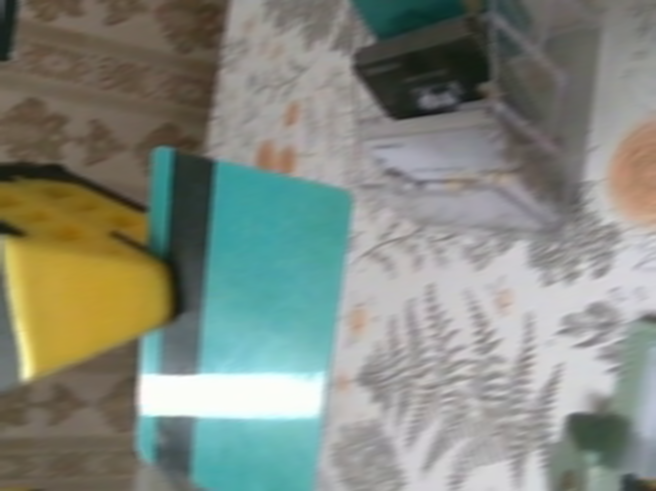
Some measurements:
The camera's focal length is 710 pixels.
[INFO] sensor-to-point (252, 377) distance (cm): 16.5
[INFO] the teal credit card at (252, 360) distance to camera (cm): 16.4
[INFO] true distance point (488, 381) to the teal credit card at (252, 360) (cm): 19.9
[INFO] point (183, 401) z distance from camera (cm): 17.7
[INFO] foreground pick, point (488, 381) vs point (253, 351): point (253, 351)
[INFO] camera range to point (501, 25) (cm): 27.4
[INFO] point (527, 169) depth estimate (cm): 28.3
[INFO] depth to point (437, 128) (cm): 30.5
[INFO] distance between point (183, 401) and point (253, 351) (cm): 2.8
